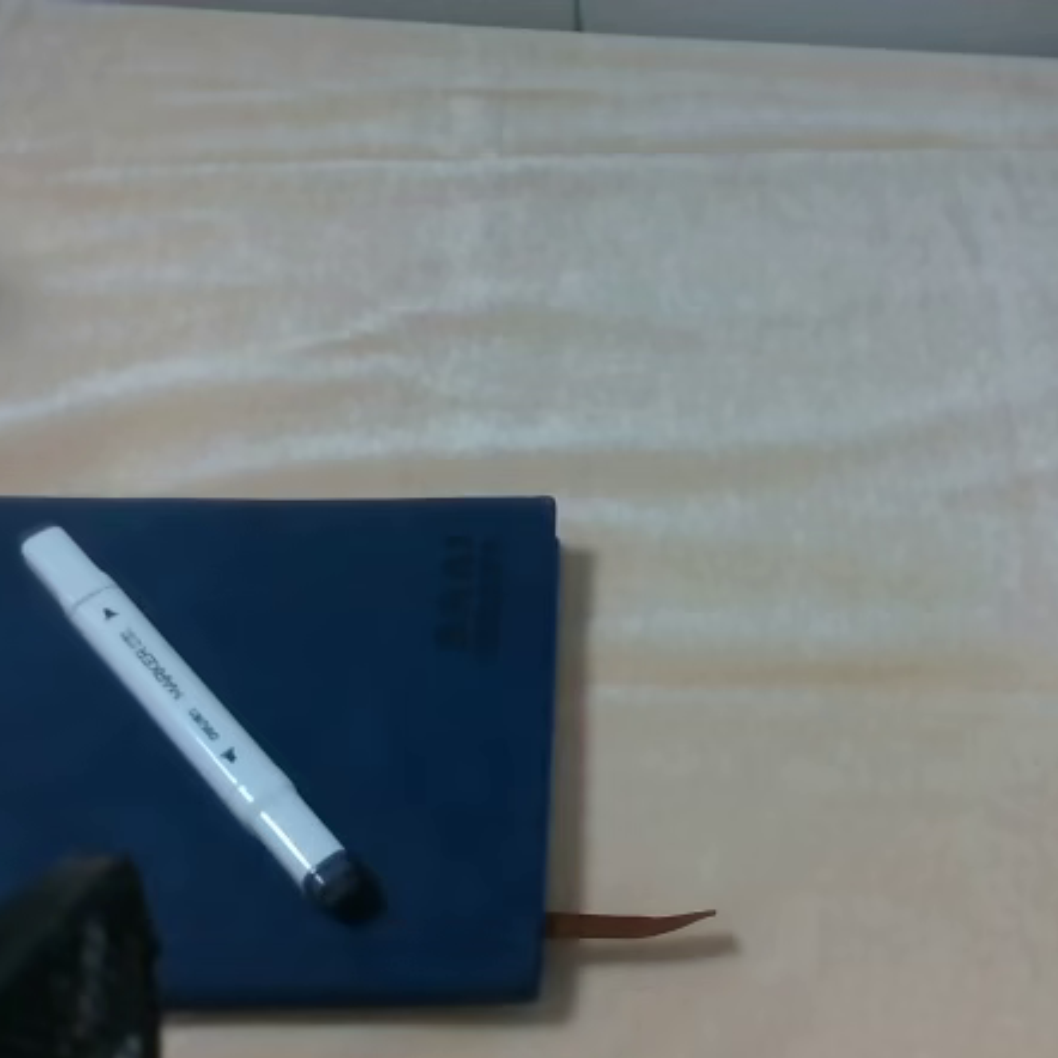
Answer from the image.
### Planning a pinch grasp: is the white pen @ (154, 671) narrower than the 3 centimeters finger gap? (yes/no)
yes

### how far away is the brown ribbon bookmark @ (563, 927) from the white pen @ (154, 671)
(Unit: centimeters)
12.9 centimeters

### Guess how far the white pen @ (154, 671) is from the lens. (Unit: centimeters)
The white pen @ (154, 671) sits about 39.0 centimeters away.

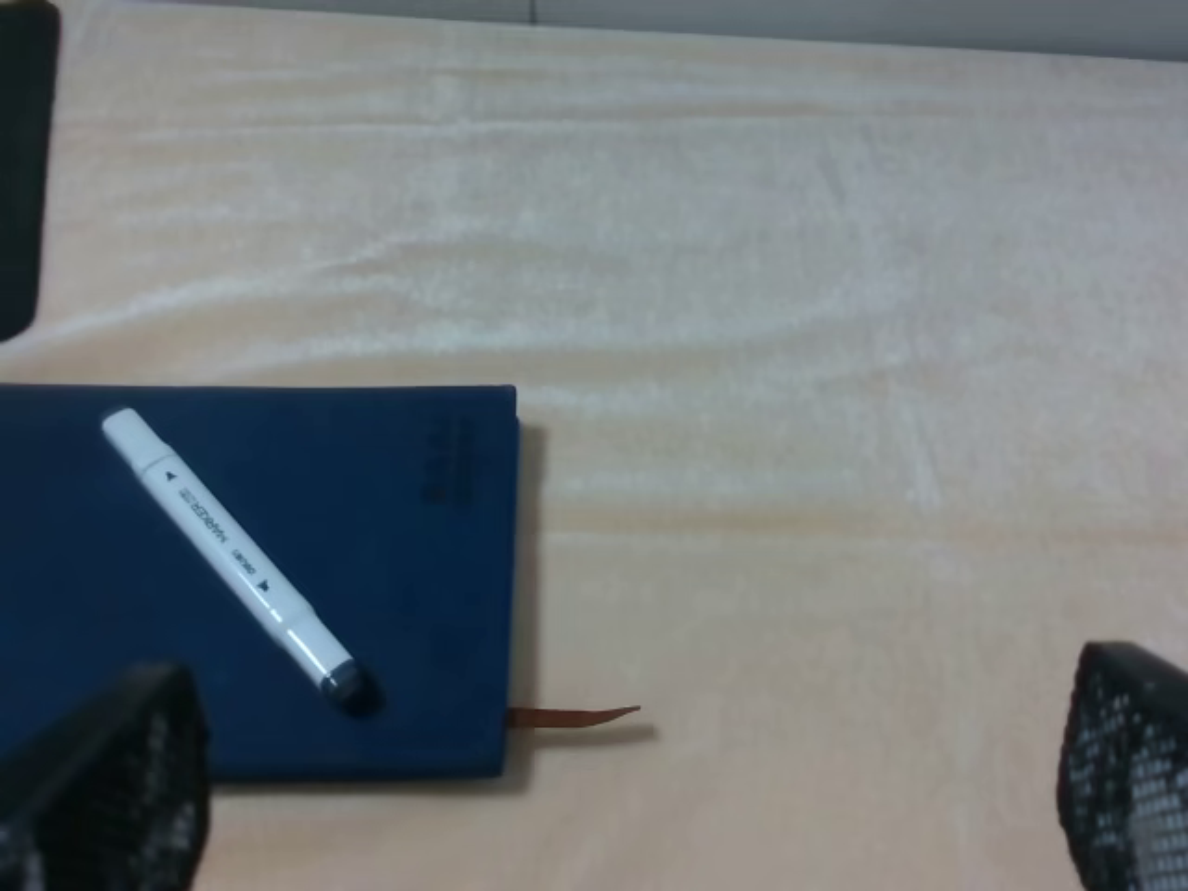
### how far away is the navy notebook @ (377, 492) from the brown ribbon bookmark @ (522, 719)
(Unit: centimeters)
10.2 centimeters

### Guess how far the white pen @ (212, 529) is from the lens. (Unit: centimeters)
The white pen @ (212, 529) sits about 38.8 centimeters away.

